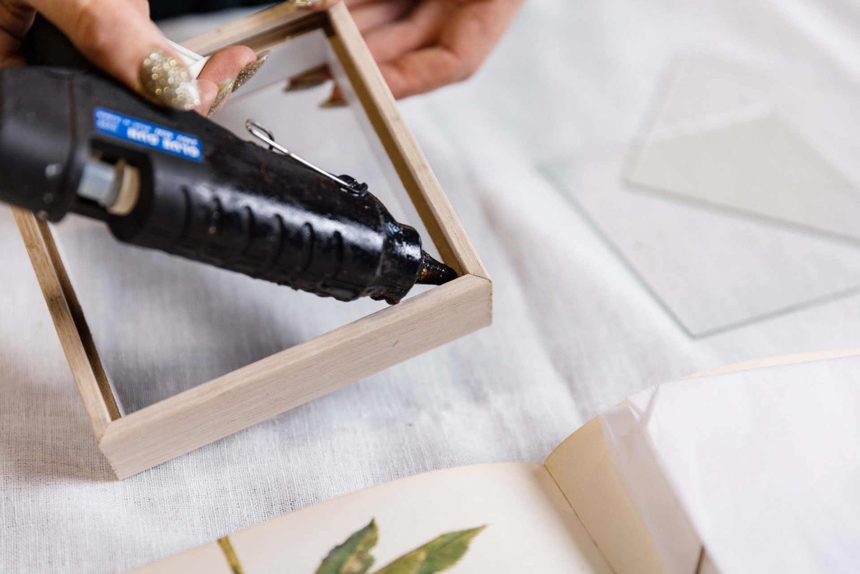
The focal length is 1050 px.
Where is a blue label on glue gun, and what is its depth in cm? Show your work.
Position in the image: (148, 134)
Endpoints: (95, 117), (202, 152)
Apparent size = √((202 - 95)² + (152 - 117)²) = 113 px
Real size ≈ 3.3 cm
Depth = focal length · real size / apparent size = 1050 · 3.3 / 113 = 30.7 cm
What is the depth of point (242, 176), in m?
0.32
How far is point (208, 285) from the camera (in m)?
0.44
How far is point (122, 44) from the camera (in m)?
0.32
